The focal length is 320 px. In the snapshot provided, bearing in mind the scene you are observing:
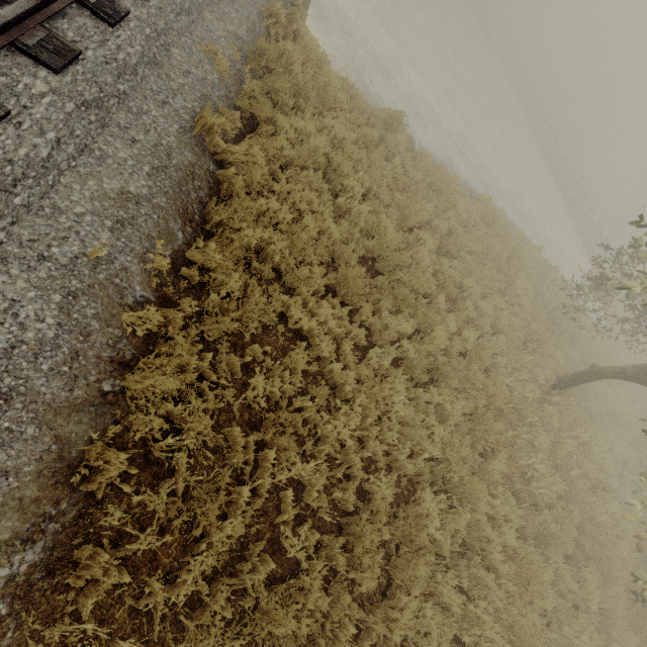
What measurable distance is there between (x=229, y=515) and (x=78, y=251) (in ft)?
10.3

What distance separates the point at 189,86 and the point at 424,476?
7.14 meters

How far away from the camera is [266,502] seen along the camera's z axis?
3900mm

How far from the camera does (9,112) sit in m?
3.13

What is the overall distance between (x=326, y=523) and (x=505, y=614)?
3.42 meters

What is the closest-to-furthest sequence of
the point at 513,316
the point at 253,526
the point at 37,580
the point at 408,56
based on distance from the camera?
the point at 37,580 < the point at 253,526 < the point at 513,316 < the point at 408,56

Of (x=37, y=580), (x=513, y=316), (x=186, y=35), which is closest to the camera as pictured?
(x=37, y=580)

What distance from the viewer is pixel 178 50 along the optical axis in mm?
5156

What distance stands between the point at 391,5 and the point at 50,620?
28.7 meters

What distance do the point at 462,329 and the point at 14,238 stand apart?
7.98 metres

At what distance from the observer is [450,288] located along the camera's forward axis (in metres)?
7.74

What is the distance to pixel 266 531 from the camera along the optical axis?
3781 millimetres

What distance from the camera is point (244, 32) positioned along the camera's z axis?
6.57 meters

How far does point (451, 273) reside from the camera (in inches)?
341

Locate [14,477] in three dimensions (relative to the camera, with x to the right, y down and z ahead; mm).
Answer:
(-2295, 1146, 2404)

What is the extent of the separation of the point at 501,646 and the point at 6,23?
9931 millimetres

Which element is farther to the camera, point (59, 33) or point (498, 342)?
point (498, 342)

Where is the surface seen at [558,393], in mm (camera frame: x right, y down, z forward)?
(6766, 2023, 9312)

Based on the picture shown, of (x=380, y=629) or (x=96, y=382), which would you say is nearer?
(x=96, y=382)

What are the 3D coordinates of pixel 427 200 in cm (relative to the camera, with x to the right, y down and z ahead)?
(299, -354, 934)

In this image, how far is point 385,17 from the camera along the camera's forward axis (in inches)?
693

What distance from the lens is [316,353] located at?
5070mm

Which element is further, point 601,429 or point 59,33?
point 601,429
